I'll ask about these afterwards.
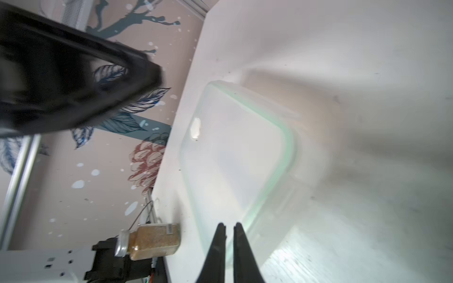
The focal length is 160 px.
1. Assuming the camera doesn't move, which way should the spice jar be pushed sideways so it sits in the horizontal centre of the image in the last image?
right
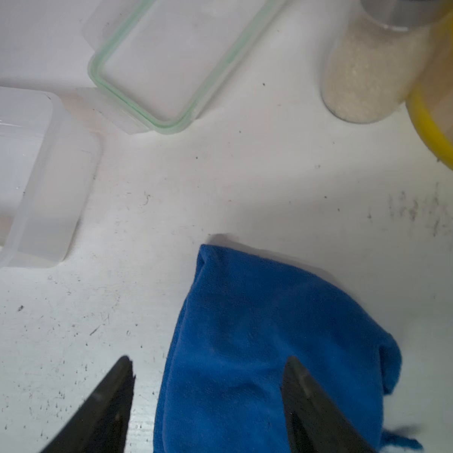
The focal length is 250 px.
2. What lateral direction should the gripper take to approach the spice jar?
right
